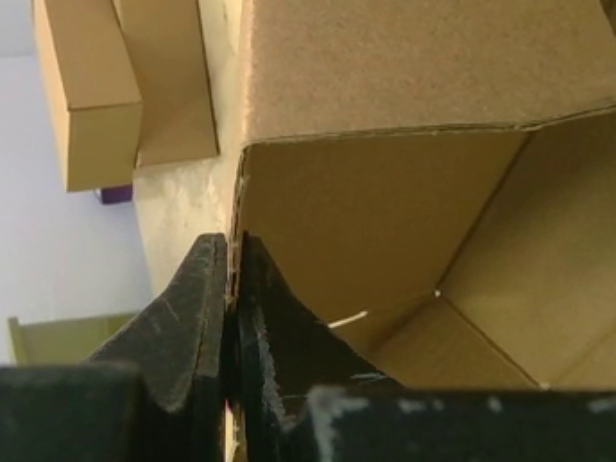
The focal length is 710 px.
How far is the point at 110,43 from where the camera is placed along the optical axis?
1.589 feet

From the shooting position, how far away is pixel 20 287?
823 millimetres

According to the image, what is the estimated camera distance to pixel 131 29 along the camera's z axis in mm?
498

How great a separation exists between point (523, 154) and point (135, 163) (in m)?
0.346

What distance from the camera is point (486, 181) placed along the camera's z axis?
0.761 feet

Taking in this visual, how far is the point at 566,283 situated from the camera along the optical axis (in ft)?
0.759

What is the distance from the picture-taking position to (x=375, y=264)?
223 mm

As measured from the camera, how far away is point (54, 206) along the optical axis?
864mm

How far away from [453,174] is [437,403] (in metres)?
0.184

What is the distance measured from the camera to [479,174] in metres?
0.224

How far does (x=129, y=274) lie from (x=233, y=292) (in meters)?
0.798

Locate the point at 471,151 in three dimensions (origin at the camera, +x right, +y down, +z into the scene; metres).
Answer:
(0.048, -0.024, 0.211)

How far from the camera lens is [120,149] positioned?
493 millimetres

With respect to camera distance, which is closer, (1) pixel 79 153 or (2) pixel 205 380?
(2) pixel 205 380

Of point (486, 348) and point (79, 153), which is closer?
point (486, 348)

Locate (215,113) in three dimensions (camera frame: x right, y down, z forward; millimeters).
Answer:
(-70, -89, 528)

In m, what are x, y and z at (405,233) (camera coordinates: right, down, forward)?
(0.029, 0.000, 0.221)

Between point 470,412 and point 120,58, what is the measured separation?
48.5 cm

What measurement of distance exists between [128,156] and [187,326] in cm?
43.1

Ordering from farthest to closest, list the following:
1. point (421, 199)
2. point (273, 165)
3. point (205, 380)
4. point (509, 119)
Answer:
point (421, 199), point (273, 165), point (509, 119), point (205, 380)

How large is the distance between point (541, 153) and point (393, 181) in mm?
61

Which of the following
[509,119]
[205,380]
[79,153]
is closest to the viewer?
[205,380]

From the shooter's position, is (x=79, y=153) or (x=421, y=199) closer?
(x=421, y=199)
